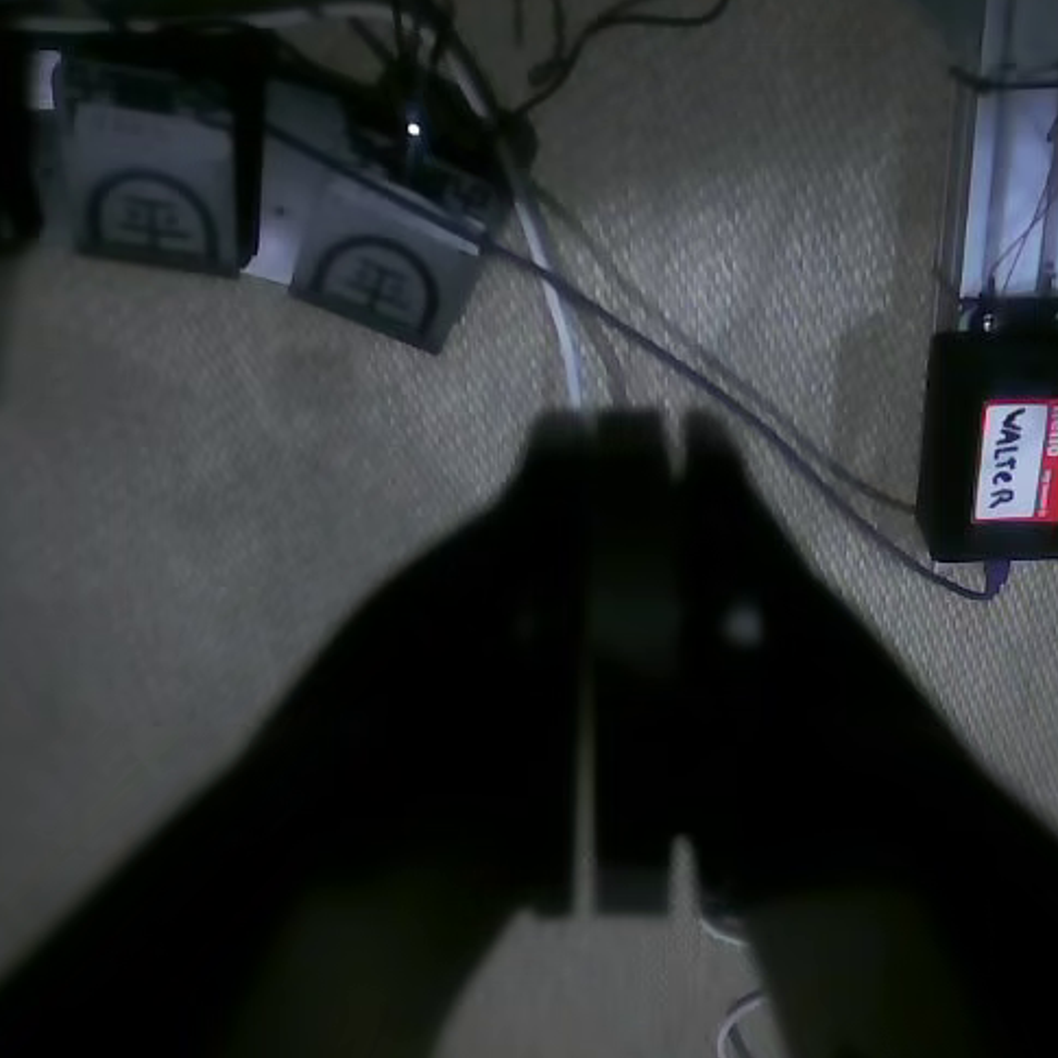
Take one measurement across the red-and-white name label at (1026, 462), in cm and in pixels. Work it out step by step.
True size ≈ 7.4 cm
Opposite edges: (1021, 522), (1033, 400)
Size in the image = √((1033 − 1021)² + (522 − 400)²) = 123 px
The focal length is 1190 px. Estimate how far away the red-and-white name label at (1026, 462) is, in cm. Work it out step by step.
Depth = focal length × true size ÷ size in the image = 1190 × 7.4 ÷ 123 = 71.6 cm
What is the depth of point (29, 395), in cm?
72.1
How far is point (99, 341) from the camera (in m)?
0.703
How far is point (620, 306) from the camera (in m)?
0.707
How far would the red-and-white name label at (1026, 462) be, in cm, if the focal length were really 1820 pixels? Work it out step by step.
Depth = focal length × true size ÷ size in the image = 1820 × 7.4 ÷ 123 = 109.5 cm
